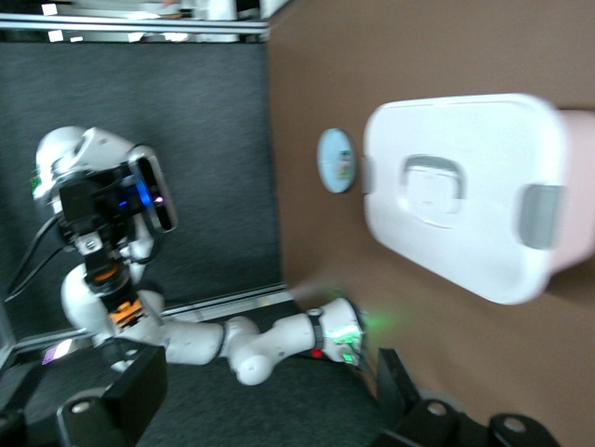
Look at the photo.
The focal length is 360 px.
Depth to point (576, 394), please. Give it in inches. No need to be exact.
20 inches from the camera.

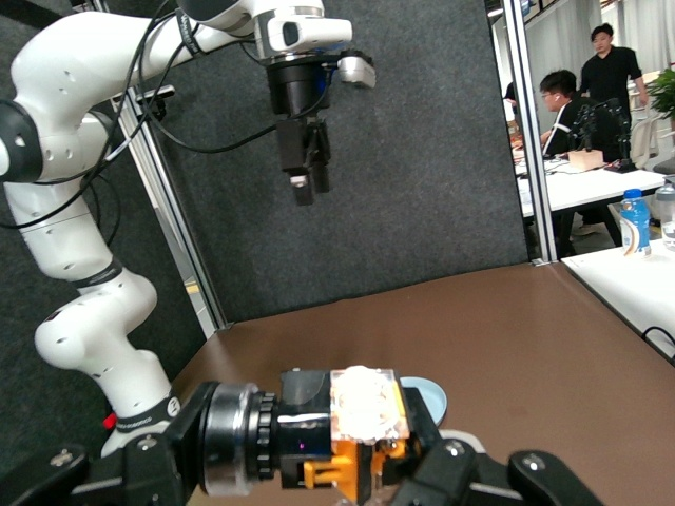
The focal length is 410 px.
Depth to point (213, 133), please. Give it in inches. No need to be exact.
55 inches from the camera.

